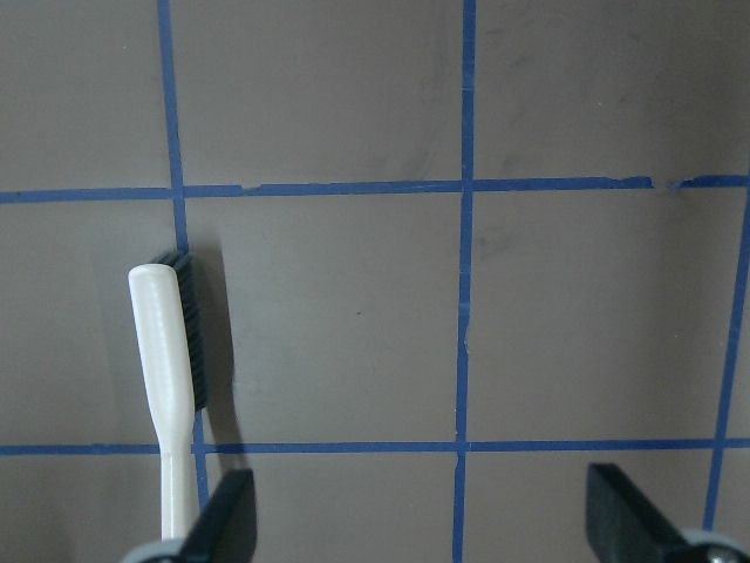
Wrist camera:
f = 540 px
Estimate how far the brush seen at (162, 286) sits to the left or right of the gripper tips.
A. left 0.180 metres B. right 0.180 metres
A

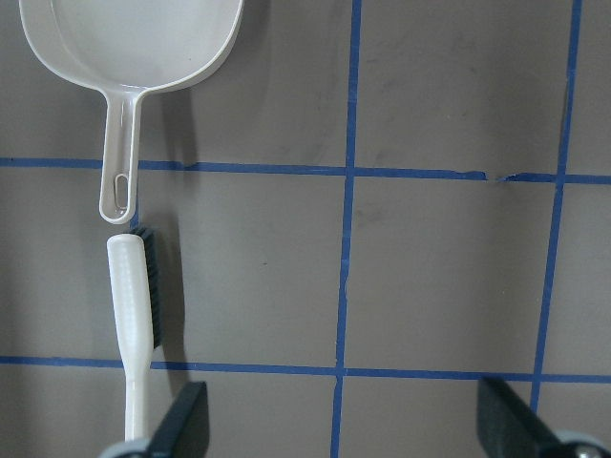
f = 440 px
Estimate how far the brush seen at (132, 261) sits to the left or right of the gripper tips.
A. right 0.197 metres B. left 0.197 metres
B

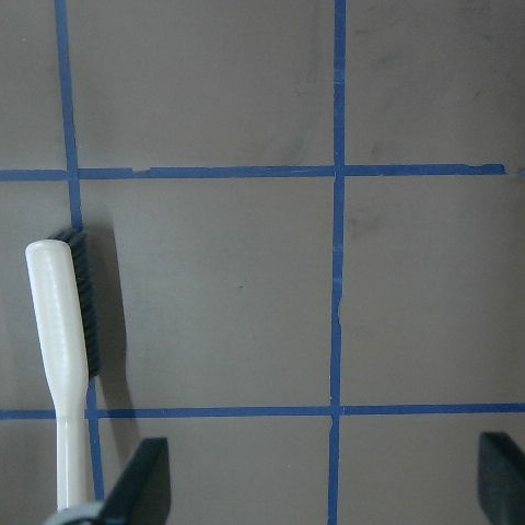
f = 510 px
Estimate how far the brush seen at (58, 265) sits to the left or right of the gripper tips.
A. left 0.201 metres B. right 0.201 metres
A

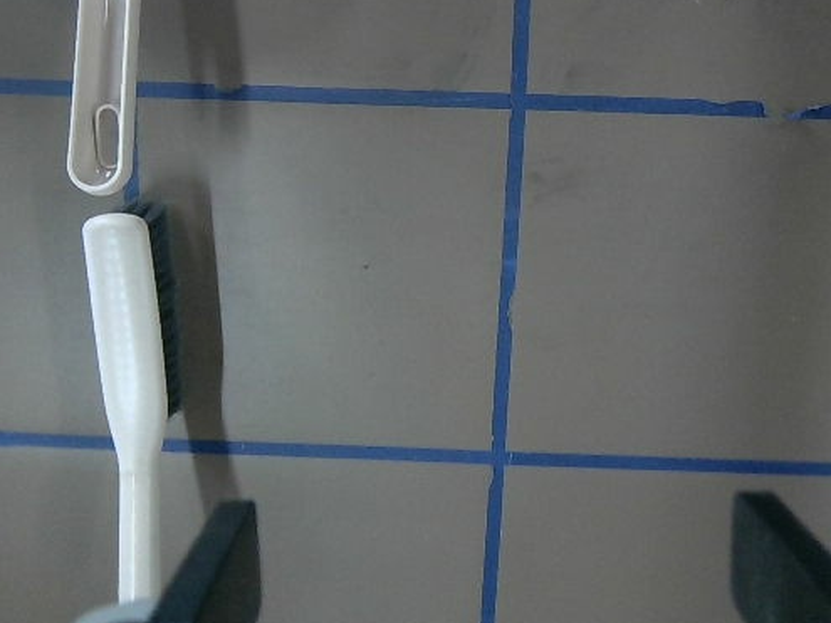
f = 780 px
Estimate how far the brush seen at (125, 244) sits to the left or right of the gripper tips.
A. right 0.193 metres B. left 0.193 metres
B

